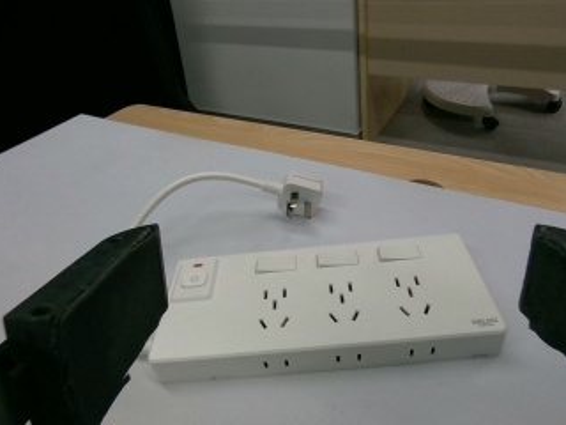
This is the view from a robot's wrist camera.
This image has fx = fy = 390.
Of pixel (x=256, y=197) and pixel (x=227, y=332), pixel (x=256, y=197) is lower.
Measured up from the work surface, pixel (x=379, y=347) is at twenty millimetres.
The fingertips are one hundred forty-nine millimetres off the work surface.
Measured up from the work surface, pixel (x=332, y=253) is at twenty-six millimetres.
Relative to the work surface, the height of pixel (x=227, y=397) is zero millimetres.
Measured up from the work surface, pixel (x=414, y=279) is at twenty-five millimetres.
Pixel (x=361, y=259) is twenty-five millimetres above the work surface.
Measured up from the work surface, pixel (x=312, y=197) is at twenty-four millimetres.
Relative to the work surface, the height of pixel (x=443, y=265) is twenty-five millimetres.
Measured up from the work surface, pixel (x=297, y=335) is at twenty-four millimetres.
